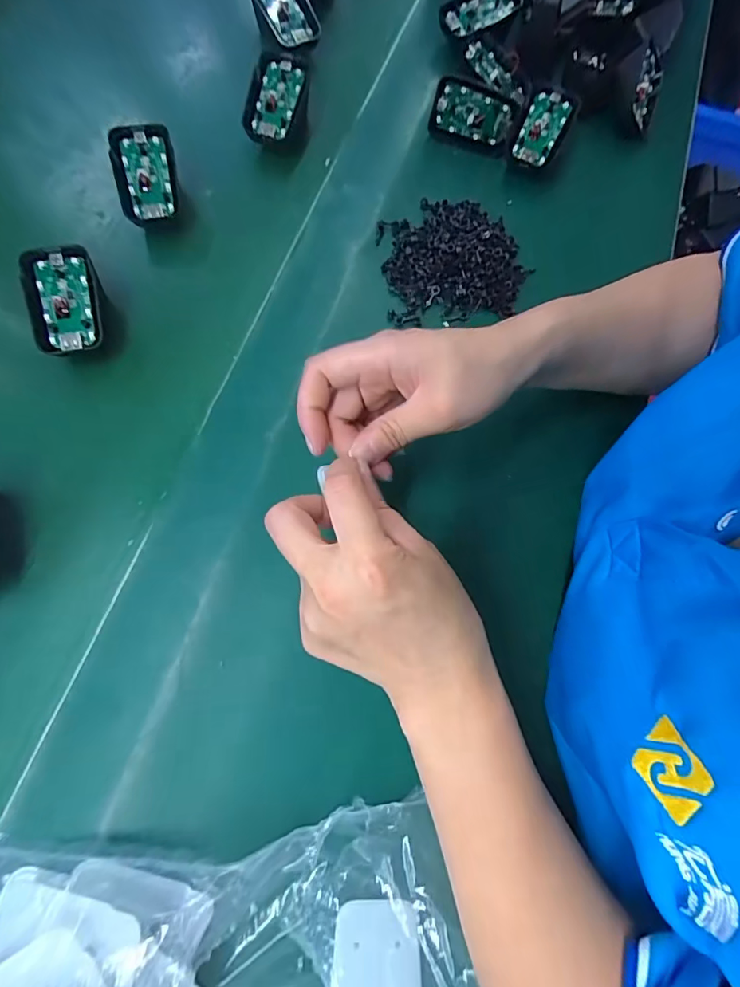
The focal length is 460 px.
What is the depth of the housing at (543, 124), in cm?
39.0
